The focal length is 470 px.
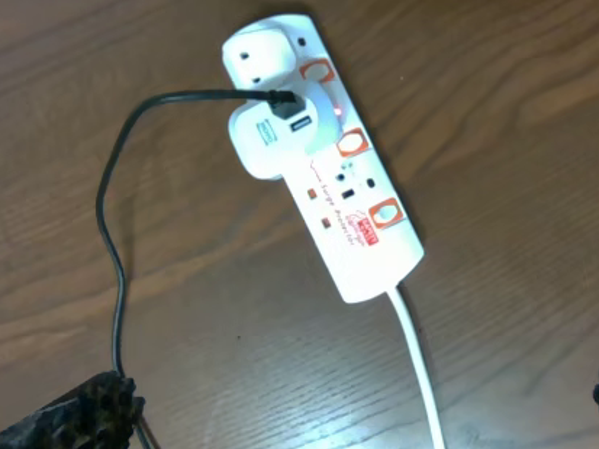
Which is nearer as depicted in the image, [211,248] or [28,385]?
[211,248]

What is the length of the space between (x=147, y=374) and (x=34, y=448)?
1.070ft

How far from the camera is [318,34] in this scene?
1.136ft

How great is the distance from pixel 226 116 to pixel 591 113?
26.5 centimetres

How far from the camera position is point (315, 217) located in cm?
32.5

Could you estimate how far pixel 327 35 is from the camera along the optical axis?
345 mm

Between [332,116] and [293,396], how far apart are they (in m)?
0.209

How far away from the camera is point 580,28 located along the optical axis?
31.3 cm

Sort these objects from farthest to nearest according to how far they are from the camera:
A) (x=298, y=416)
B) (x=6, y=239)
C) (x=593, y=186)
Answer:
(x=6, y=239)
(x=298, y=416)
(x=593, y=186)

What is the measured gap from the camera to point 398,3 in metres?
0.336

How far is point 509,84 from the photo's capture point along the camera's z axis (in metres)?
0.323

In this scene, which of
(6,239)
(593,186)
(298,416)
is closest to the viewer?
(593,186)

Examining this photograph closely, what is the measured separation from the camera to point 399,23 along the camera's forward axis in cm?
33.6

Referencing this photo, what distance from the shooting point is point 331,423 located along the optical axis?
0.353 meters

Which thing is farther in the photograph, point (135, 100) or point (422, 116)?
point (135, 100)

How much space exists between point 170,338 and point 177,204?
10.3 centimetres

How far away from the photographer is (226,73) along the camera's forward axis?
36.0 centimetres

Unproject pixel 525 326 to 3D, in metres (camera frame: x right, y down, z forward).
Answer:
(0.163, 0.074, 0.324)

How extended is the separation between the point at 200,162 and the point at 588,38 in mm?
296

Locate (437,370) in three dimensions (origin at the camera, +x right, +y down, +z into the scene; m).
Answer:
(0.101, 0.107, 0.337)

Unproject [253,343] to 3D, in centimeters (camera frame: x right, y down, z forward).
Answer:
(-3.4, 9.1, 36.2)

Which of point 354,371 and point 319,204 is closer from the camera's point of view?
point 319,204

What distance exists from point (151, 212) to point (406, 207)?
194 millimetres
